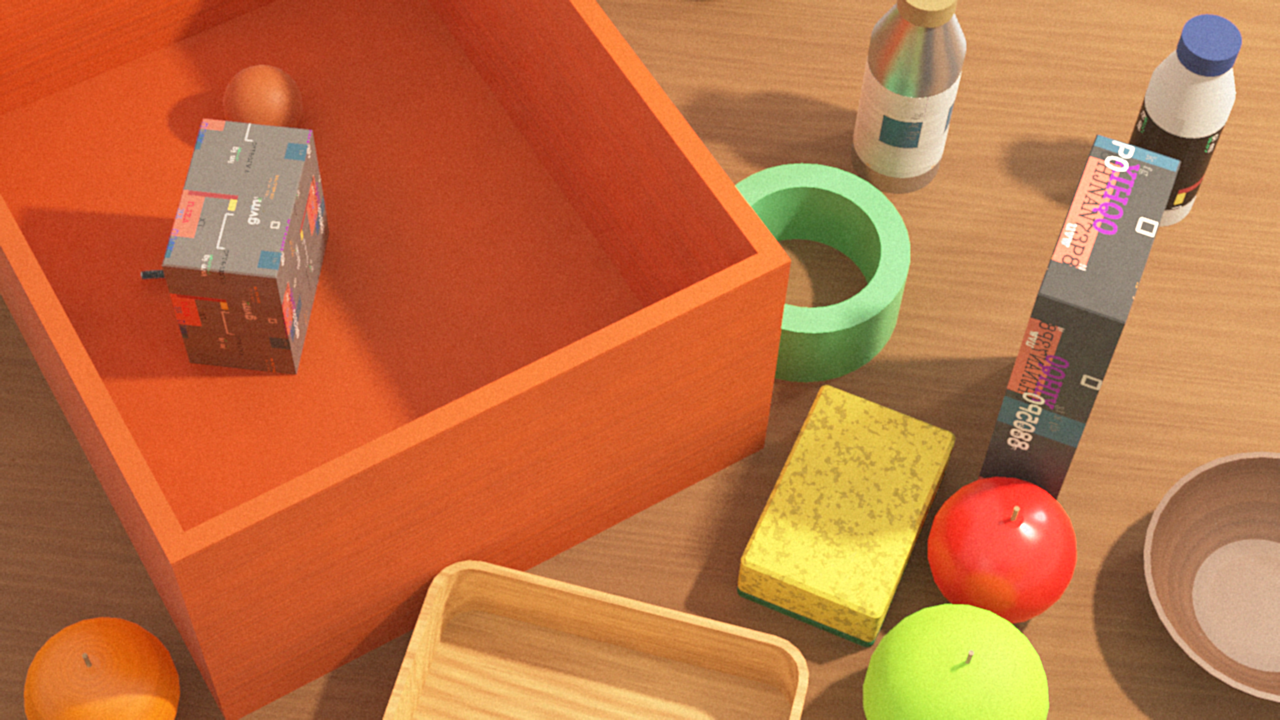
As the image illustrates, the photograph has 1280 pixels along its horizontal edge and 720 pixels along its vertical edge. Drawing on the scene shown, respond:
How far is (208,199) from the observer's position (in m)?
1.082

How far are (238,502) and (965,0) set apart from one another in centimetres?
51.7

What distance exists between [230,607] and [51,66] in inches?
15.88

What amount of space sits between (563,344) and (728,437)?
113 mm

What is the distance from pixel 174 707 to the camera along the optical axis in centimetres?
100.7

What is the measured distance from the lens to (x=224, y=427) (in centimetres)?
112.0

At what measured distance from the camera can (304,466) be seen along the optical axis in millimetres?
1109

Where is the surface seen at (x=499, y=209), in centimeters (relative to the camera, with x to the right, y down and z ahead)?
(-7.6, -8.2, 119.5)

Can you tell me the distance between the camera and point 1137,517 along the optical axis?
3.635 feet

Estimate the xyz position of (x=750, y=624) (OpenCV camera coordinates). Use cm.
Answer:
(5.4, 12.9, 107.2)

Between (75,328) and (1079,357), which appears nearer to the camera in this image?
(1079,357)

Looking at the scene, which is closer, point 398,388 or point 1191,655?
point 1191,655

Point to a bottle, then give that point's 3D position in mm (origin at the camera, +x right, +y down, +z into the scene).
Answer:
[1190,105], at (280, -129, 1119)

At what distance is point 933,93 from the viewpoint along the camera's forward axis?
3.733ft

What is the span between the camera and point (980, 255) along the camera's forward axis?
46.85 inches

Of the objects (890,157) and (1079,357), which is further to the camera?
(890,157)

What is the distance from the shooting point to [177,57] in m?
1.245

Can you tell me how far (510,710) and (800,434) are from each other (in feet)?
0.644

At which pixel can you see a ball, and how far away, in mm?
(263, 98), 1181 mm
